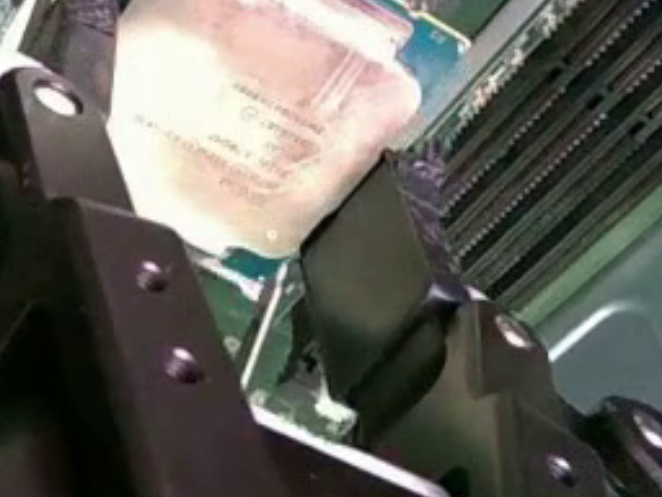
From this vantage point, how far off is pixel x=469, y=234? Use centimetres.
approx. 21.2 centimetres
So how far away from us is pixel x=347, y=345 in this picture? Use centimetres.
approx. 14.1 centimetres
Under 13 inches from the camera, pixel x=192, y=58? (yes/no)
yes
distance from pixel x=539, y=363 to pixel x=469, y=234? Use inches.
approx. 3.5 inches
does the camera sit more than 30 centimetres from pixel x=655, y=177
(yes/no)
no
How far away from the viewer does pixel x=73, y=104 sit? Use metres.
approx. 0.110 metres
